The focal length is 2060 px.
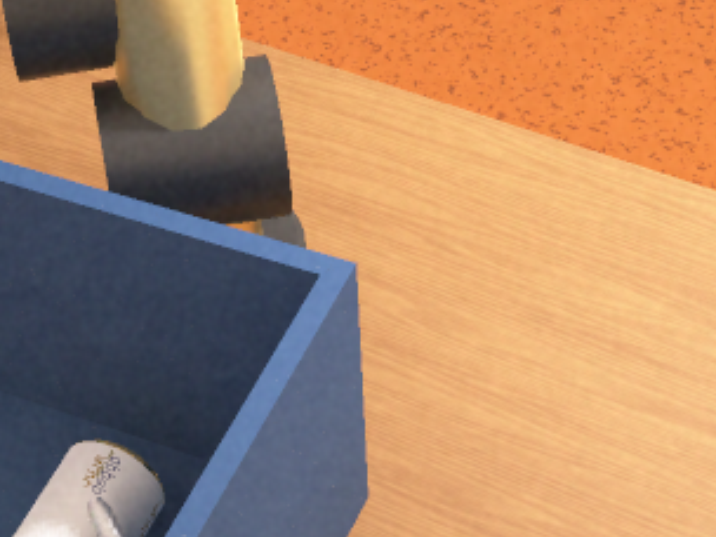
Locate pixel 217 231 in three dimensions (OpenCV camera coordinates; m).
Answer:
(-0.062, -0.016, 0.908)

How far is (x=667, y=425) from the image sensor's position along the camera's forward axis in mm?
1042

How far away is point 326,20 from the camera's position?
2398 mm

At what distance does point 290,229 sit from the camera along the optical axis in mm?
1095

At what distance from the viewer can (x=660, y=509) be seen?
1006mm

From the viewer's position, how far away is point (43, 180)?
93.5 cm

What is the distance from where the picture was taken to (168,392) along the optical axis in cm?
100.2

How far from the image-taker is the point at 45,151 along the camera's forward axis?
47.00 inches

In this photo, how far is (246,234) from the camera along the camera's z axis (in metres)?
0.907

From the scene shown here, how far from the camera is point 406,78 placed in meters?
2.324
